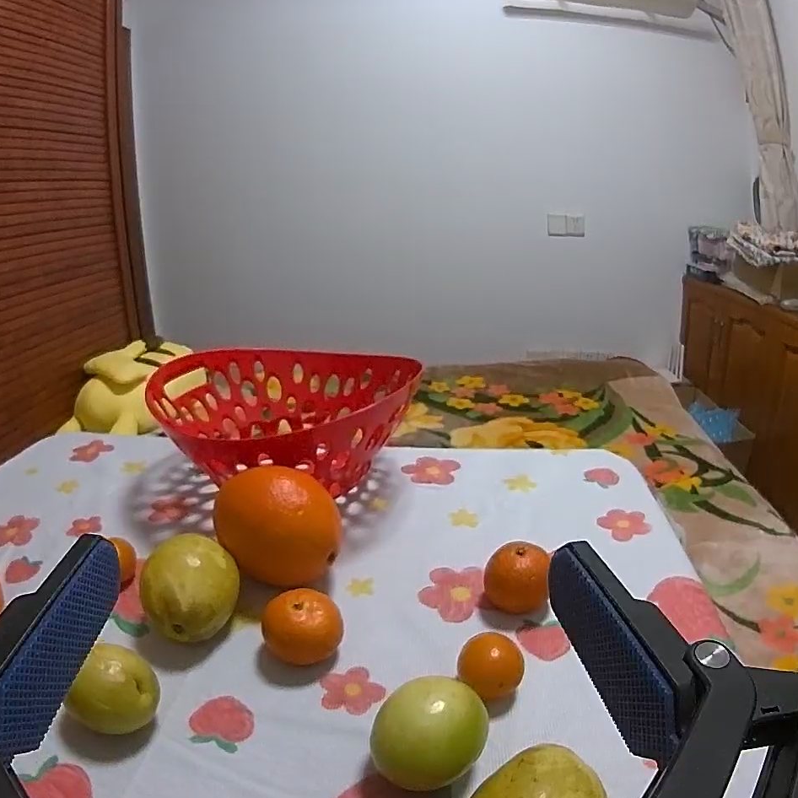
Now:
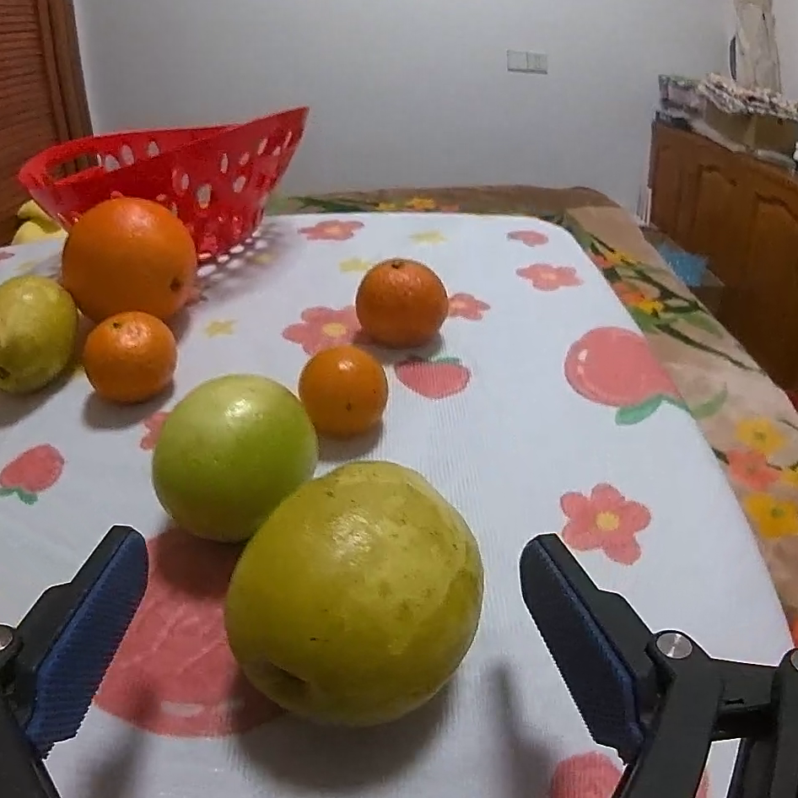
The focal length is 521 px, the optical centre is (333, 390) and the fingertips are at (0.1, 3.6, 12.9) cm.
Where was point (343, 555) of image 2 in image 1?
out of view
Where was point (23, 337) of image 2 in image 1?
[202, 604]
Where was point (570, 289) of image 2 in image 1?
[641, 537]
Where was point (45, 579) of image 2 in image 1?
out of view
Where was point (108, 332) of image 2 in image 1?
[289, 610]
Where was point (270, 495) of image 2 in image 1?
[462, 762]
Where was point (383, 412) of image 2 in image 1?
[520, 682]
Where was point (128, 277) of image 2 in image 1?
[290, 551]
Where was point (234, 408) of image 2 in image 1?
[435, 707]
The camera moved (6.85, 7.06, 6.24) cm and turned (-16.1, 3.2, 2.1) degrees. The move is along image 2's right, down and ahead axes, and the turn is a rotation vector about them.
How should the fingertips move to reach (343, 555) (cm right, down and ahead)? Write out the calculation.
Match in image 1: out of view, so can't triangulate
Depth ≈ 9.9 cm
Right of the camera = (x − centre x) × depth ÷ focal length = (343 − 333) × 9.9 ÷ 521 = 0.2 cm
Down from the camera = (y − centre y) × depth ÷ focal length = (555 − 390) × 9.9 ÷ 521 = 3.1 cm
From the fingertips = (right, down, depth) − fingertips = (0.2, 3.1, 9.9) − (0.1, 3.6, 12.9) = (0.1, -0.5, -3.0) cm
Between the fingers? maybe
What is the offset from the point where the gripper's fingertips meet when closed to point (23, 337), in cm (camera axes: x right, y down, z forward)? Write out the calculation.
Match in image 1: (202, 604)
Lens distortion: too large to triangulate
Depth ≈ 22.8 cm
Right of the camera ≈ -15.6 cm
Down from the camera ≈ -2.7 cm
From the fingertips = (right, down, depth) − fingertips = (-15.6, -2.7, 22.8) − (0.1, 3.6, 12.9) = (-15.7, -6.3, 9.9) cm
Between the fingers? no
